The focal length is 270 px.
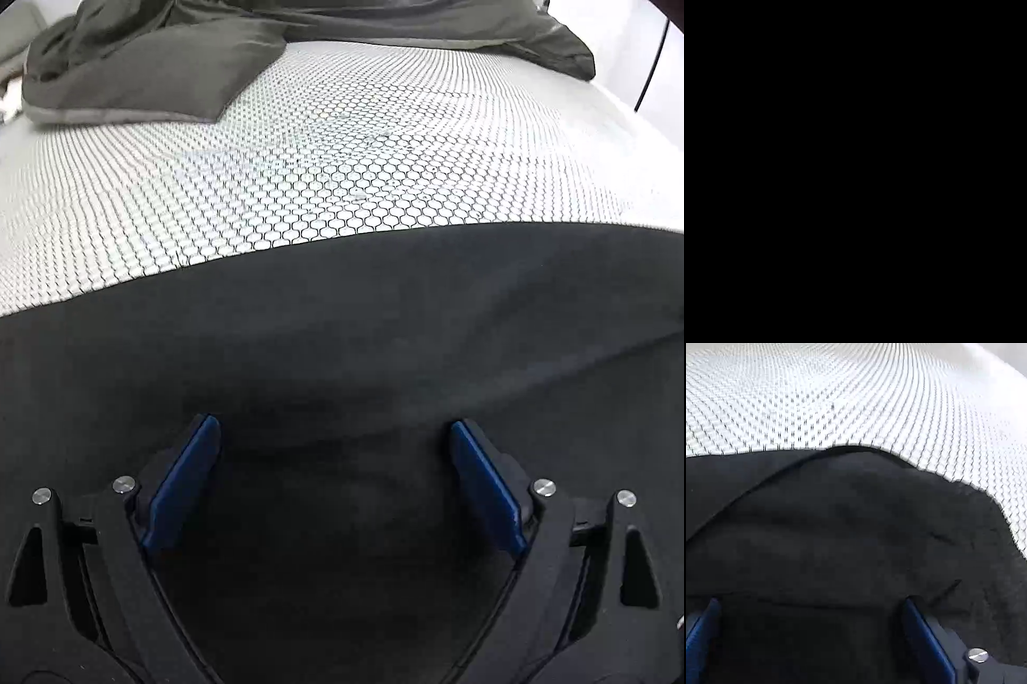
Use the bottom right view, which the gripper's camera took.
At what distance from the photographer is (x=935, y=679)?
3.07 inches

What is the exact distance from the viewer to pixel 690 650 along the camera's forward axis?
69 mm

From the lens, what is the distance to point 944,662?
7.5 cm

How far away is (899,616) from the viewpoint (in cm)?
11.6

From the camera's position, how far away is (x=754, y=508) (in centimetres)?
13.0

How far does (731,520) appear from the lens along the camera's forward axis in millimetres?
126

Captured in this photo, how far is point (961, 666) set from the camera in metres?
0.071

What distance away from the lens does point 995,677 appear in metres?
0.062
